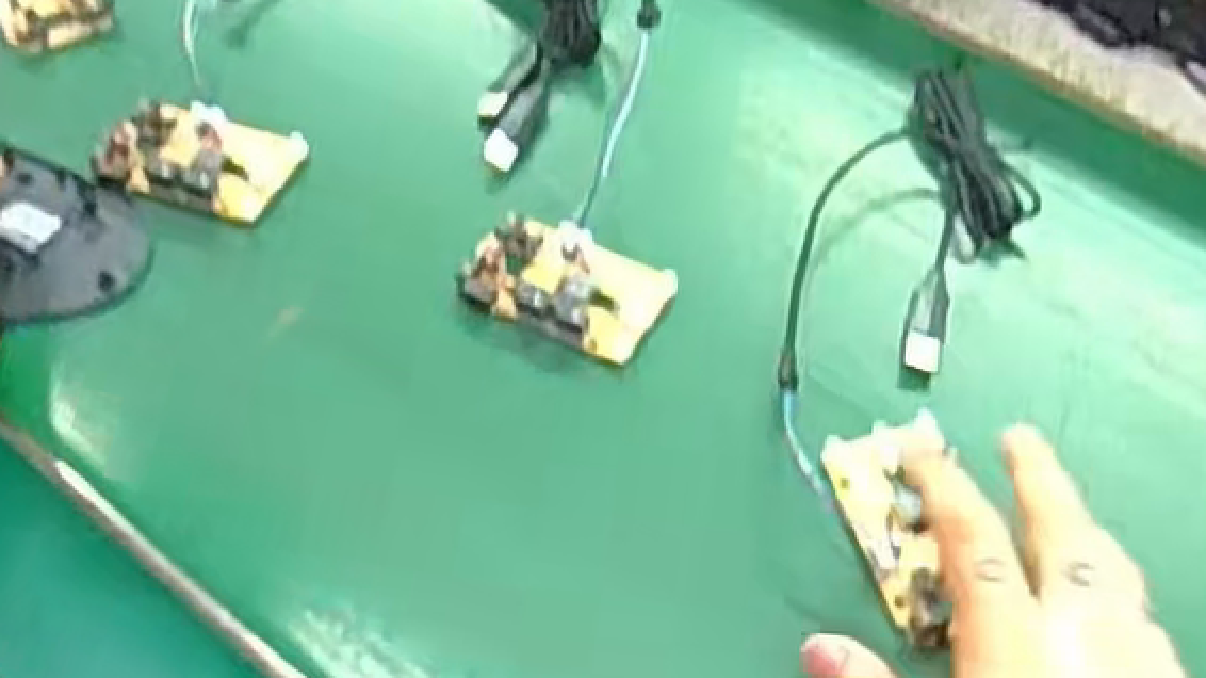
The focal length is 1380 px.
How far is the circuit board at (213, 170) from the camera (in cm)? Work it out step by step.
Edge pixels: (108, 130), (289, 184)
Actual size ≈ 7.8 cm
Size in the image = √((289 - 108)² + (184 - 130)²) = 189 px
Distance = focal length · actual size / size in the image = 1380 · 7.8 / 189 = 57.0 cm
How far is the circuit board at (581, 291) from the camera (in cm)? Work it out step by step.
Edge pixels: (473, 247), (657, 324)
Actual size ≈ 7.7 cm
Size in the image = √((657 - 473)² + (324 - 247)²) = 199 px
Distance = focal length · actual size / size in the image = 1380 · 7.7 / 199 = 53.4 cm
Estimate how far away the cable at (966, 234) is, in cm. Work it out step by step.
Edge pixels: (983, 114), (781, 391)
Actual size ≈ 14.0 cm
Size in the image = √((983 - 781)² + (391 - 114)²) = 343 px
Distance = focal length · actual size / size in the image = 1380 · 14.0 / 343 = 56.3 cm
